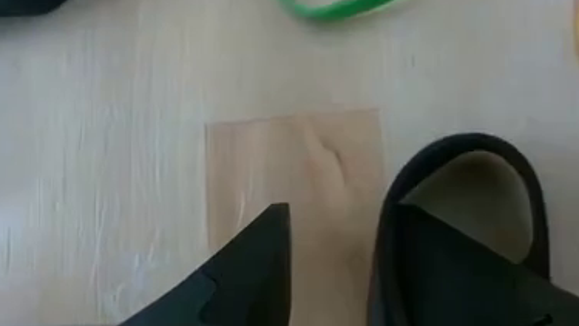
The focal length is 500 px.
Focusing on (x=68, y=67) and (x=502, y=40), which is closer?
(x=502, y=40)

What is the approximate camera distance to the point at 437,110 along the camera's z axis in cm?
11.1

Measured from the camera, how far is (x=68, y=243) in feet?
0.440

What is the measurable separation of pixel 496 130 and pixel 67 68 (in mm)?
112

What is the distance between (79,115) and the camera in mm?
136

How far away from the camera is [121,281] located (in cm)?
12.9

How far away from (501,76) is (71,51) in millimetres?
112

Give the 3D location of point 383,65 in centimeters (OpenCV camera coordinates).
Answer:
(2.2, -2.3, 11.5)

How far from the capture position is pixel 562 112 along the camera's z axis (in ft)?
0.341

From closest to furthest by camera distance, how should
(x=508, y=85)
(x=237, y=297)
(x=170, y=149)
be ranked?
(x=237, y=297), (x=508, y=85), (x=170, y=149)

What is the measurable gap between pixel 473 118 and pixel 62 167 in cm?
10.6

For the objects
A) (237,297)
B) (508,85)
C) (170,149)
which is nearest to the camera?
(237,297)

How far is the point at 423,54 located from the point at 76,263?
102mm

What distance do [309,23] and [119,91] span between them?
0.177ft

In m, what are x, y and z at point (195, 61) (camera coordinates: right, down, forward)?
(-0.024, -0.026, 0.128)

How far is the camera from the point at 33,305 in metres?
0.136

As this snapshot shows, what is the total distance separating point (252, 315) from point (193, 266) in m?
0.064

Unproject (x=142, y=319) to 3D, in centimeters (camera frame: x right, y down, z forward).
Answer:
(-1.8, 1.9, 6.3)

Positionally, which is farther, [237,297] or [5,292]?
[5,292]

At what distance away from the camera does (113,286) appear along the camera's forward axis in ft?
0.425

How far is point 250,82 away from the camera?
0.404 ft

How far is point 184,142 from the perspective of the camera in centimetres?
12.7

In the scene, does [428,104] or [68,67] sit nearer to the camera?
[428,104]
